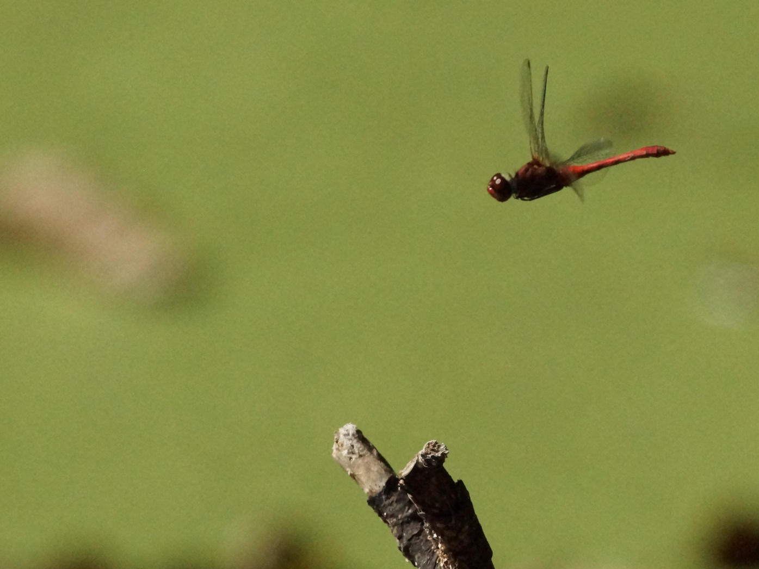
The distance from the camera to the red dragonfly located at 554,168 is 320 millimeters.
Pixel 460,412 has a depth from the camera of 476 millimeters.
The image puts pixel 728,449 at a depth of 470 millimeters.
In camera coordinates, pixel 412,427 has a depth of 470 millimeters.
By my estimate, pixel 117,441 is 475 millimeters from the camera.
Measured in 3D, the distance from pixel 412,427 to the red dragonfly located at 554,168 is 166 millimeters.
